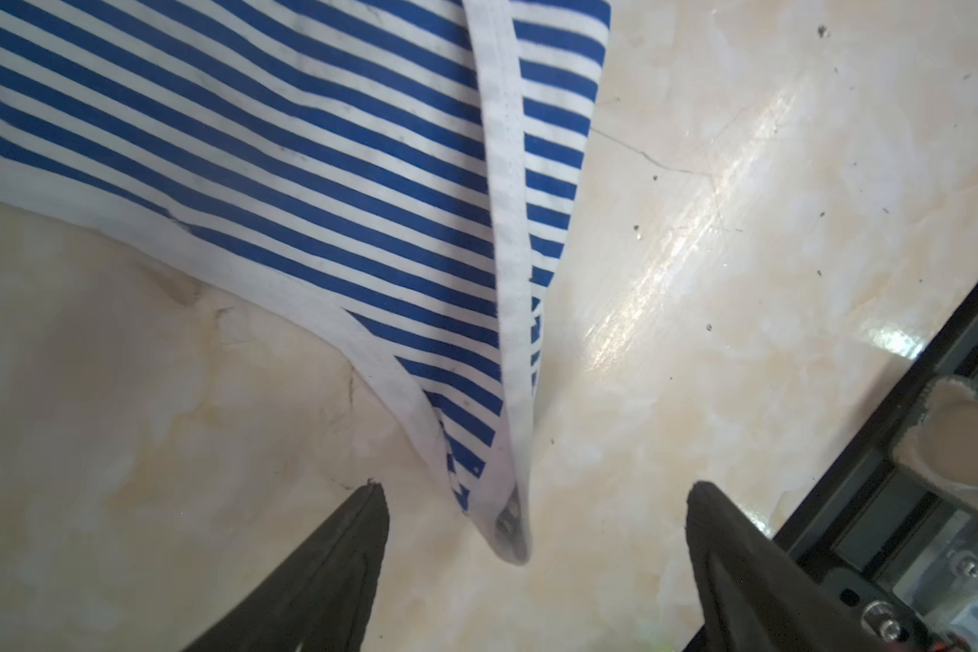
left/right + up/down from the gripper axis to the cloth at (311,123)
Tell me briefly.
It's 6.9 cm left and 7.6 cm up.
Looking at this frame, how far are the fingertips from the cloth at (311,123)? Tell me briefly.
About 12.7 cm from the cloth at (311,123).
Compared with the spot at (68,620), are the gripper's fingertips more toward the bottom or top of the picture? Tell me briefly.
The gripper's fingertips are closer to the top edge than the spot at (68,620).
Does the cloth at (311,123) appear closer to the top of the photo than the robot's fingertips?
Yes.
